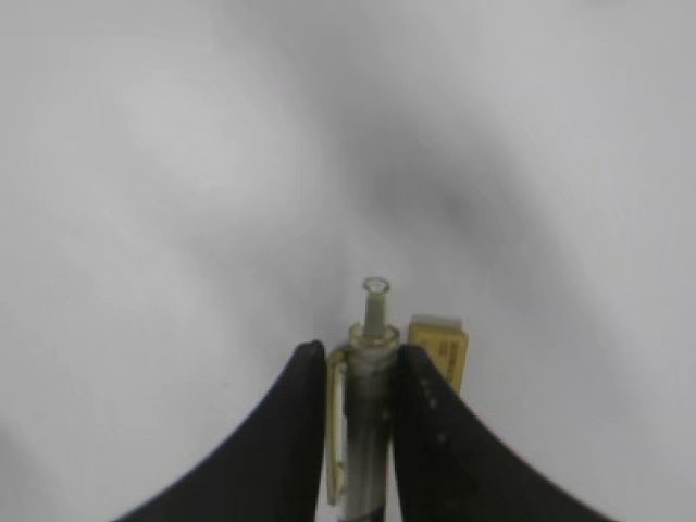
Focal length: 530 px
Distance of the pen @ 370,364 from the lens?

11 centimeters

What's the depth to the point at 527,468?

7 centimeters

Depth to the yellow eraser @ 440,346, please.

21 centimeters

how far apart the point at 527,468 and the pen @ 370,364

4 centimeters

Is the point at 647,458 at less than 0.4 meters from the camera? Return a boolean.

true

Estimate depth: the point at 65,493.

22 centimeters

